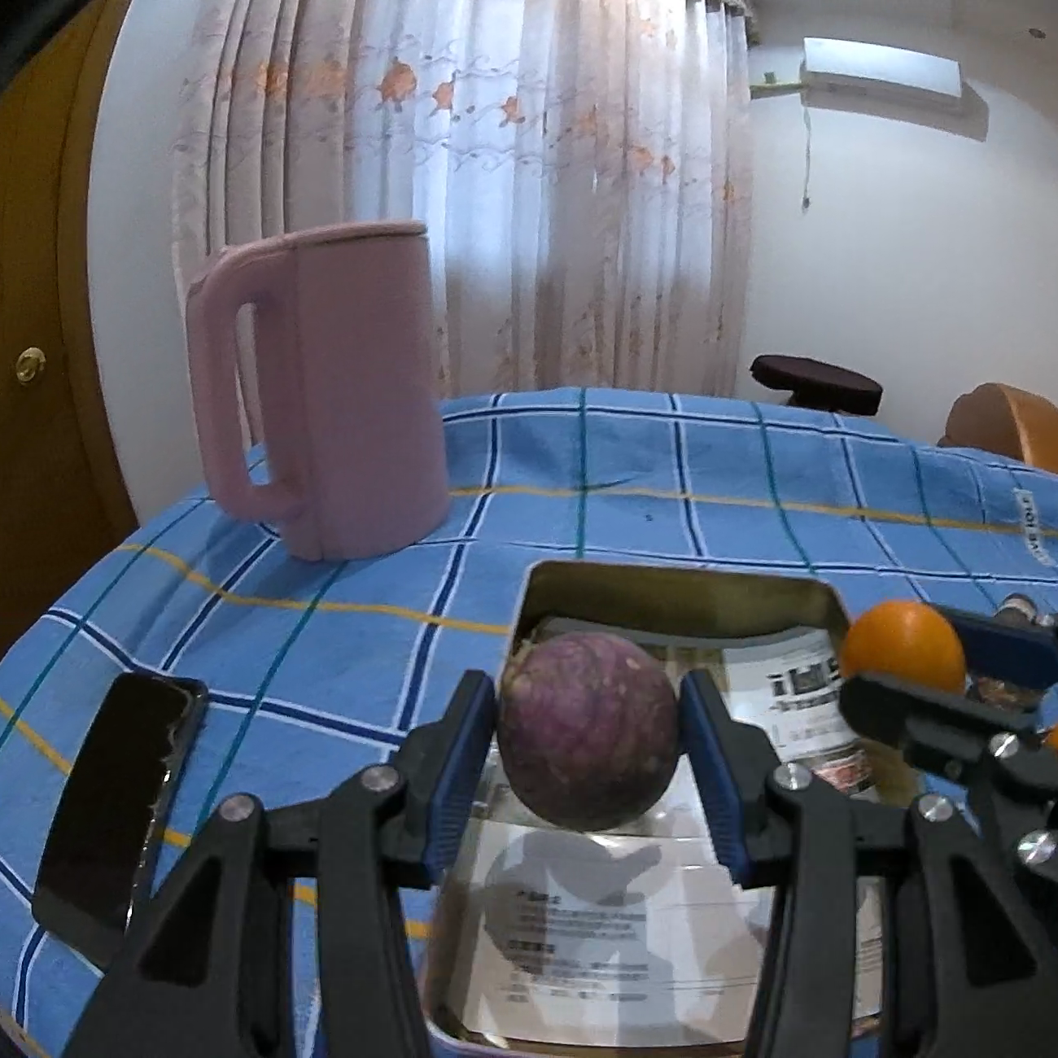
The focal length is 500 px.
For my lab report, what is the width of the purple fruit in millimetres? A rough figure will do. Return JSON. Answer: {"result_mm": 41}
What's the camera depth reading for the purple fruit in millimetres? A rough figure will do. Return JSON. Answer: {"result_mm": 99}
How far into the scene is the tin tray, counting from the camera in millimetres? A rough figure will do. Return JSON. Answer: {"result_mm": 235}
